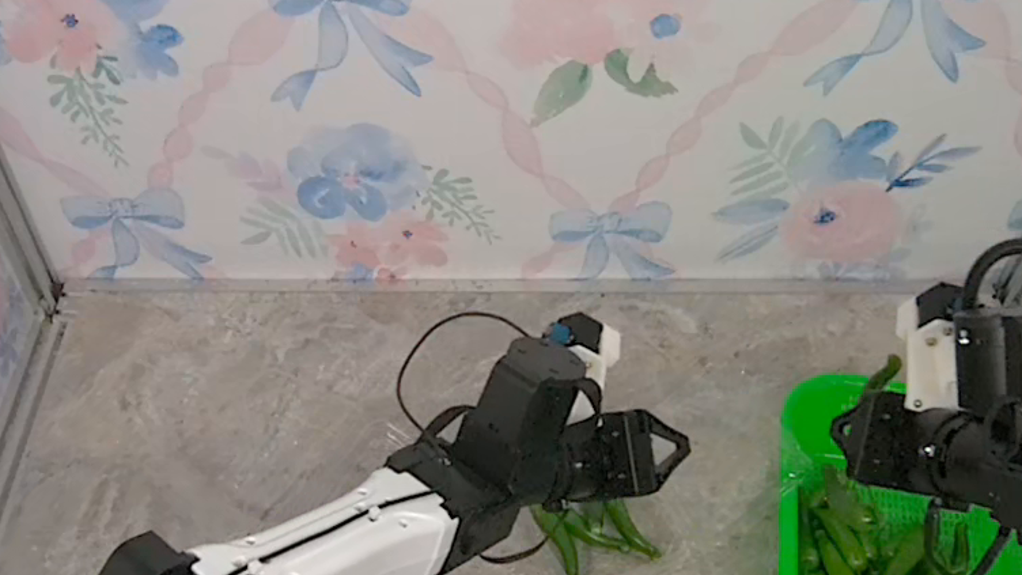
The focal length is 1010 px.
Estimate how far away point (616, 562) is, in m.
0.998
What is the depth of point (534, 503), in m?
0.765
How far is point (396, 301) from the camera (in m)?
1.222
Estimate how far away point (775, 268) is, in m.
1.255
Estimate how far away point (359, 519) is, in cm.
59.3
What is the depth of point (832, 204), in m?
1.183
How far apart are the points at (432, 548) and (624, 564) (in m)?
0.413
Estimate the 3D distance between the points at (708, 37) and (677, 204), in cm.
21.6
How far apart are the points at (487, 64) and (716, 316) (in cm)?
40.8
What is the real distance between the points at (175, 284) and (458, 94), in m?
0.440
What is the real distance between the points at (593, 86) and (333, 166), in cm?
30.0
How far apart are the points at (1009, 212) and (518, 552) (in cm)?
87.9
